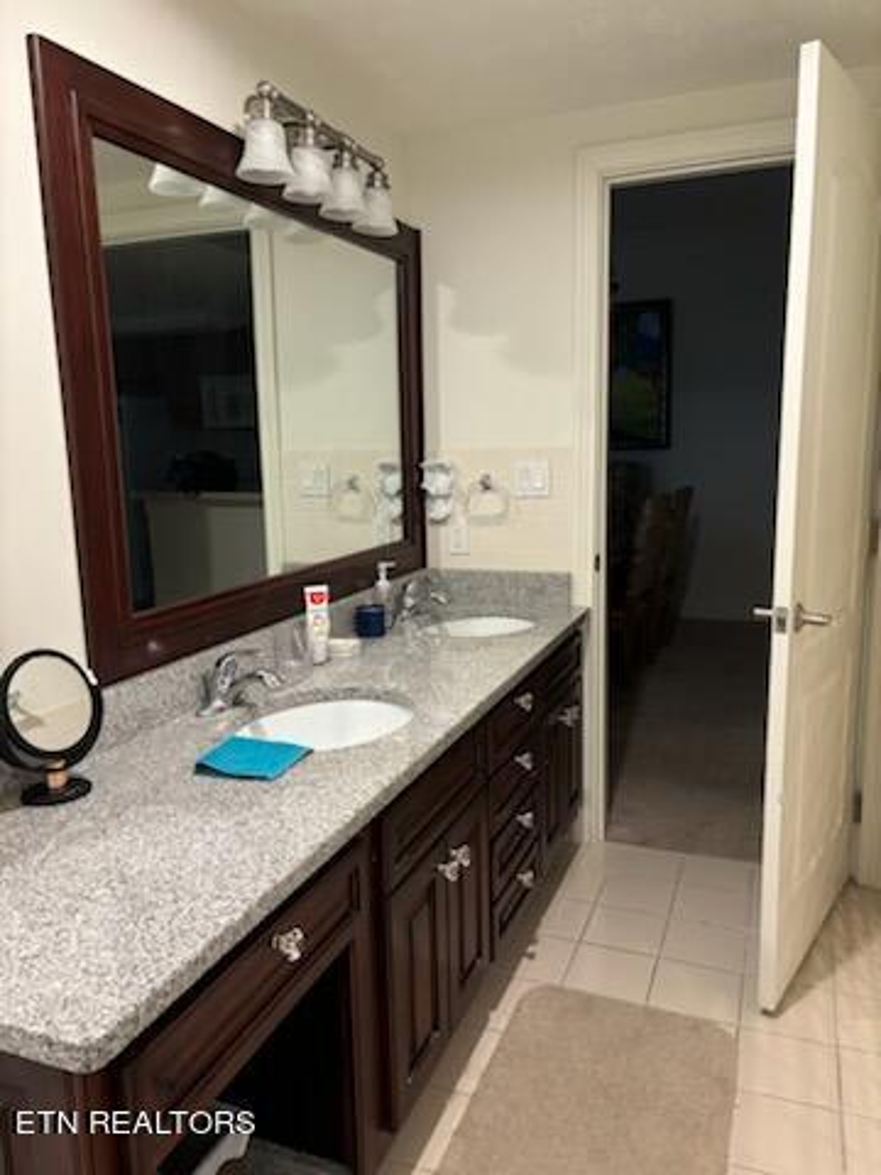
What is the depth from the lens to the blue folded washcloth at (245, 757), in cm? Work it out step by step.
Edge pixels: (194, 769), (311, 750)
Physical size parallel to the image plane ≈ 20.2 cm
Size in the image = √((311 - 194)² + (769 - 750)²) = 119 px
Focal length ≈ 850 px
Depth = focal length · physical size / size in the image = 850 · 20.2 / 119 = 144.3 cm
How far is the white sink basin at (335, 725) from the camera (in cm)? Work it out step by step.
Edge pixels: (239, 736), (412, 714)
Physical size parallel to the image plane ≈ 38.2 cm
Size in the image = √((412 - 239)² + (736 - 714)²) = 174 px
Depth = focal length · physical size / size in the image = 850 · 38.2 / 174 = 186.6 cm
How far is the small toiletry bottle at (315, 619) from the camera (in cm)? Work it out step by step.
Edge pixels: (316, 584), (319, 664)
Physical size parallel to the image plane ≈ 20.0 cm
Size in the image = √((319 - 316)² + (664 - 584)²) = 80 px
Depth = focal length · physical size / size in the image = 850 · 20.0 / 80 = 212.5 cm
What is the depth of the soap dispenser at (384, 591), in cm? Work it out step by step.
Edge pixels: (389, 560), (386, 631)
Physical size parallel to the image plane ≈ 20.9 cm
Size in the image = √((389 - 386)² + (631 - 560)²) = 71 px
Depth = focal length · physical size / size in the image = 850 · 20.9 / 71 = 250.2 cm
